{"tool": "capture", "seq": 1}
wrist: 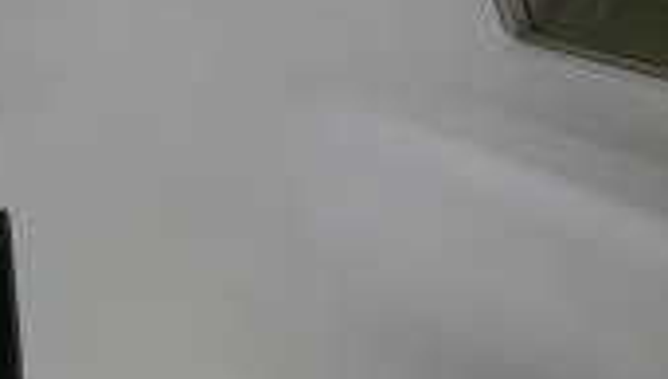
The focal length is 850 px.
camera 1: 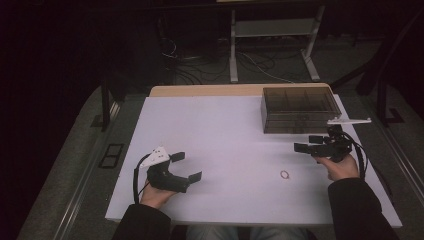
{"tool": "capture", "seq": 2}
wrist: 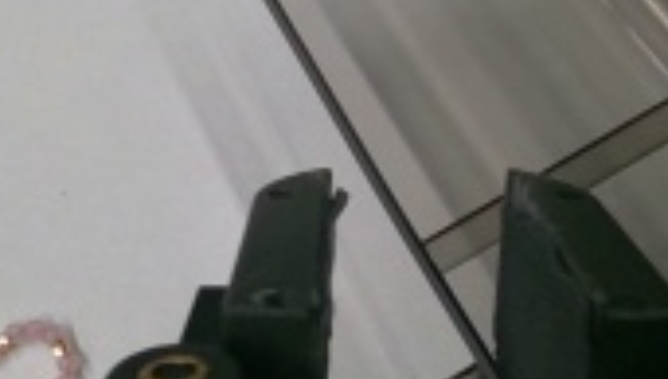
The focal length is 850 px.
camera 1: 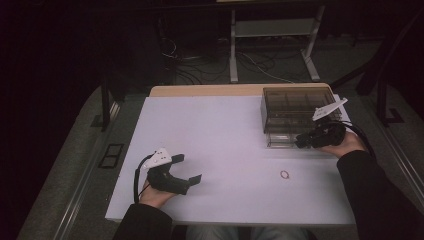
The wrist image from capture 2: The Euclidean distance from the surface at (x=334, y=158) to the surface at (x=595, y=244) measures 11.0 cm.
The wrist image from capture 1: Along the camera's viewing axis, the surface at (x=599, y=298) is 18.8 cm out.
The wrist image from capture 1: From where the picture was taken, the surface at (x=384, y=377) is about 20.1 cm away.
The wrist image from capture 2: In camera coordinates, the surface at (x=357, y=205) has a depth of 18.2 cm.
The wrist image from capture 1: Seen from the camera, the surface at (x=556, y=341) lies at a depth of 18.7 cm.
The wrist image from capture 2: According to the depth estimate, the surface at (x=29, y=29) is 21.6 cm from the camera.
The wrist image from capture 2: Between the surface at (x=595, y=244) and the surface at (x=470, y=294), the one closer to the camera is the surface at (x=595, y=244).
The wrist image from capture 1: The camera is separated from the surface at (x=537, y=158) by 21.6 cm.
